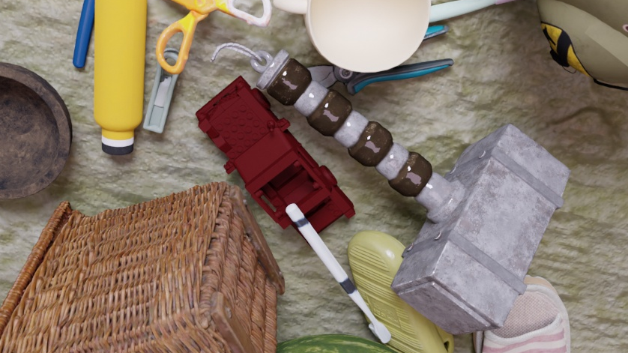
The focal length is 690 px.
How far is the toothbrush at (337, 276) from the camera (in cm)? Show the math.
Opposite edges: (288, 204), (388, 343)
Actual span parallel to the image plane ≈ 16.1 cm
Span in the image = √((388 − 288)² + (343 − 204)²) = 171 px
Distance from the camera = focal length × actual span ÷ span in the image = 690 × 16.1 ÷ 171 = 65.0 cm
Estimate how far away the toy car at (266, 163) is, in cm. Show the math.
Opposite edges: (214, 96), (325, 228)
Actual span parallel to the image plane ≈ 16.0 cm
Span in the image = √((325 − 214)² + (228 − 96)²) = 172 px
Distance from the camera = focal length × actual span ÷ span in the image = 690 × 16.0 ÷ 172 = 64.2 cm
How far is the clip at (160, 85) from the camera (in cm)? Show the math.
Opposite edges: (173, 48), (151, 131)
Actual span parallel to the image plane ≈ 7.8 cm
Span in the image = √((173 − 151)² + (131 − 48)²) = 86 px
Distance from the camera = focal length × actual span ÷ span in the image = 690 × 7.8 ÷ 86 = 62.6 cm
